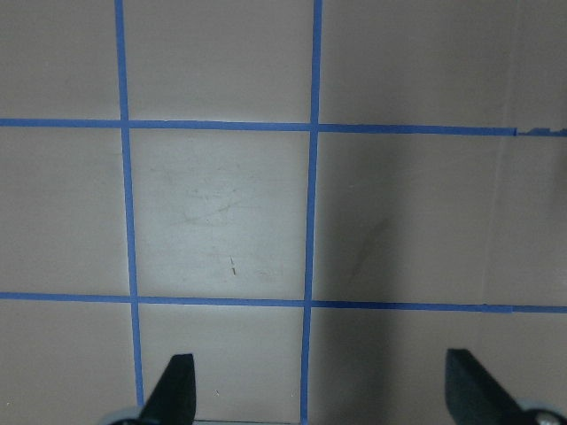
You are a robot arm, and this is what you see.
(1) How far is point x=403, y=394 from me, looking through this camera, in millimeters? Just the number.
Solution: 593
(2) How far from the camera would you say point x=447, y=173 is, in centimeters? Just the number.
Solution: 52.8
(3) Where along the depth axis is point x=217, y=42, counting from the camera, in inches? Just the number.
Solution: 19.6
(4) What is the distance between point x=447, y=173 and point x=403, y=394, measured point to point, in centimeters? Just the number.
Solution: 32.1
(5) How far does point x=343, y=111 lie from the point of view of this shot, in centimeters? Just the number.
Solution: 51.4
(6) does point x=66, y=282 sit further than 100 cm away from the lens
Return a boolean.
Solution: false
